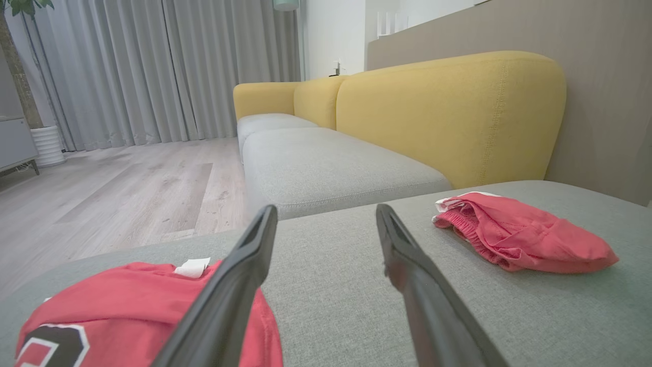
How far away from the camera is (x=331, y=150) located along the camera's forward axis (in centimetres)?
89.9

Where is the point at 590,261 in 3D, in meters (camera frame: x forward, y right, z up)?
(0.232, 0.260, -0.066)

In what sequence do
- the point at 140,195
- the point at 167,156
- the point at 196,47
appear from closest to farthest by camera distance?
the point at 140,195 → the point at 167,156 → the point at 196,47

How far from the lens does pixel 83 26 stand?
2.47 m

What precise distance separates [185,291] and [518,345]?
0.28m

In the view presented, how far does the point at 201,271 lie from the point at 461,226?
295 mm

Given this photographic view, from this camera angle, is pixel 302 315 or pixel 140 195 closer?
pixel 302 315

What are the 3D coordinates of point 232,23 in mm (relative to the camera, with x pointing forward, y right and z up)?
(2956, -1139, 2086)

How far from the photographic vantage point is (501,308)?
0.22 meters

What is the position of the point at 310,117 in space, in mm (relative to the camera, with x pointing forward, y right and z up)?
(2063, -127, 642)

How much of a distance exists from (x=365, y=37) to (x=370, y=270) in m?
1.86

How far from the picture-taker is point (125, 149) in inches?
110.16

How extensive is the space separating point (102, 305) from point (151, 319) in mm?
38

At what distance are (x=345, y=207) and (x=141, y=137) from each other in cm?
345.9

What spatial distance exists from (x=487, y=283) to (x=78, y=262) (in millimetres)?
540

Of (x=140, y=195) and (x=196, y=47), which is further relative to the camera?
(x=196, y=47)

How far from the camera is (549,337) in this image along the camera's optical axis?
0.20m

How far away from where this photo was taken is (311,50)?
9.170ft

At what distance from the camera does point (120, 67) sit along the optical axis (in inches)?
106.92

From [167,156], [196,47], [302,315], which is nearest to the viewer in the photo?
[302,315]

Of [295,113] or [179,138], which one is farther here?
[179,138]

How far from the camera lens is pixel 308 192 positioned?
1.969 feet

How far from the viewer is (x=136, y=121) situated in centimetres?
295.4
